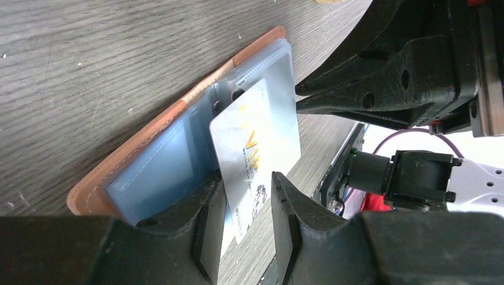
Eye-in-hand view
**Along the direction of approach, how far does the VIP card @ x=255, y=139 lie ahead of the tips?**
Approximately 14 mm.

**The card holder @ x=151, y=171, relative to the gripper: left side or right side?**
Left for the card holder @ x=151, y=171.

